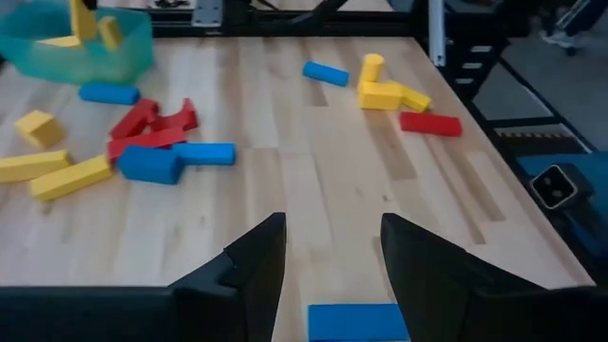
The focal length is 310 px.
(1) One statement says the red block near <431, 123> is right of the image centre; another says it is left. Which should be rejected, the first or the second? Return JSON.
Solution: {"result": "the second"}
(2) To check whether a tray fits between them, you run a ruler from the blue block near <317, 71> toward the red block near <431, 123>. Which way in the picture does it point, right or left? Return JSON.
Solution: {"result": "right"}
(3) If you ran a tape measure from the lens to each object, which of the yellow block near <22, 167> or the blue block near <317, 71> would give the larger reading? Return JSON.
Solution: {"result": "the blue block"}
(4) Moving a pointer rightward across the image, is the yellow block near <22, 167> reached after the blue block near <317, 71>? Return JSON.
Solution: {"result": "no"}
(5) If the photo were rotated a quarter turn clockwise, would the yellow block near <22, 167> end up nearer the top or bottom? Return JSON.
Solution: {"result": "top"}
(6) Sorting by position in the frame with the highest in the image listed first, which of the blue block near <317, 71> or the yellow block near <22, 167> comes first? Return JSON.
Solution: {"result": "the blue block"}
